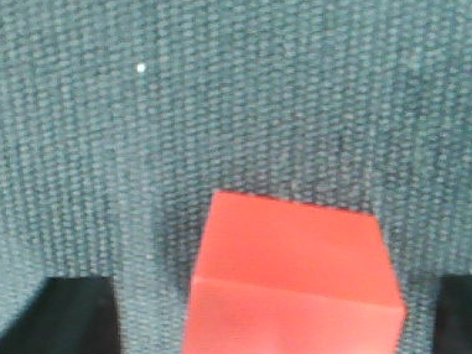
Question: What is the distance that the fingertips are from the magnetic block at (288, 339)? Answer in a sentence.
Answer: Right now, the magnetic block at (288, 339) is 22 mm from the gripper tips.

